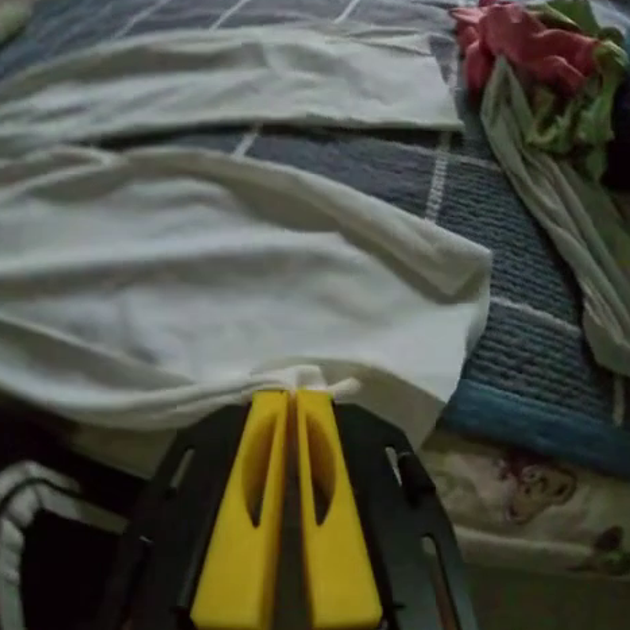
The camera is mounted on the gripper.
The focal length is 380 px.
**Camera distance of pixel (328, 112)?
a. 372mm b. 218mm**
a. 372mm

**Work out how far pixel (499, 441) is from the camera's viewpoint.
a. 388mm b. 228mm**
b. 228mm

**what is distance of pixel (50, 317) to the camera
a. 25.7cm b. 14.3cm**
a. 25.7cm

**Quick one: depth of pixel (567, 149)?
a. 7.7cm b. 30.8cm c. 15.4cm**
b. 30.8cm

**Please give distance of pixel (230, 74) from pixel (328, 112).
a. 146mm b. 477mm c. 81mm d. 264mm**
a. 146mm

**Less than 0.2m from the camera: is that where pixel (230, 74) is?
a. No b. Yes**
a. No

